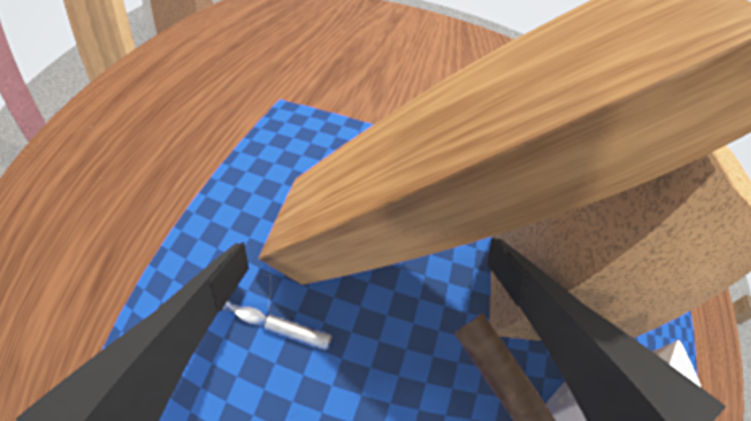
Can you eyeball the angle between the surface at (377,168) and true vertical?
38°

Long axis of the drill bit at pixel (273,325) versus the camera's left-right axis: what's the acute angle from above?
13°

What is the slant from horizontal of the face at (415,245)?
90°

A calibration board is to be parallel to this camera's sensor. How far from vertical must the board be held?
54°

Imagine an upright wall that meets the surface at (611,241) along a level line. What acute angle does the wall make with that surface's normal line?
90°

